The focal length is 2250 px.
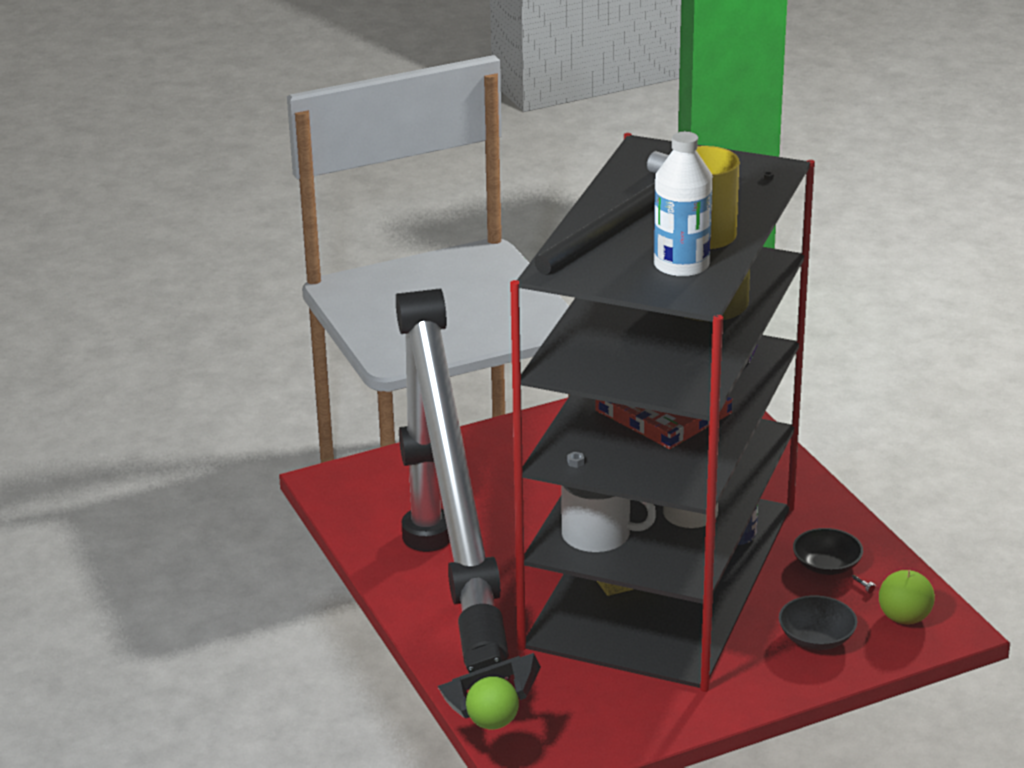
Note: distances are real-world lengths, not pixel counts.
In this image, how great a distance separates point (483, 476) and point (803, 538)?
1.616 feet

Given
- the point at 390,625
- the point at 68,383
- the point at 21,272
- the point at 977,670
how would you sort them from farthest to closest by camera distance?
1. the point at 21,272
2. the point at 68,383
3. the point at 977,670
4. the point at 390,625

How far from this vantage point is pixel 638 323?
2.88 meters

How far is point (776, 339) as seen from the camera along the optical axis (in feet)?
10.20

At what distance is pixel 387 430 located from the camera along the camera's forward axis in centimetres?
410.3

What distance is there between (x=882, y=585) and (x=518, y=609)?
19.37 inches

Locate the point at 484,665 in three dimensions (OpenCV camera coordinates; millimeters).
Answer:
(-34, 348, 2779)

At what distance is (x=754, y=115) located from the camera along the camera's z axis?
5.04 m

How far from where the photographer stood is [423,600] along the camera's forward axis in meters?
3.08

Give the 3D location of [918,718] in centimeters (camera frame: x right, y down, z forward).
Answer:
(71.0, 58.4, 393.0)

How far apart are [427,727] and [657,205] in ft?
5.02

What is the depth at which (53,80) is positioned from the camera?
6.29m

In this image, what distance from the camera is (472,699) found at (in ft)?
8.93

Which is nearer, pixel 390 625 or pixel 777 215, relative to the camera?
pixel 777 215

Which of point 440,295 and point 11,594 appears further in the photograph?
point 11,594

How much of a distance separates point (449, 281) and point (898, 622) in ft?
5.14

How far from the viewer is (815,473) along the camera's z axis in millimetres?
3327
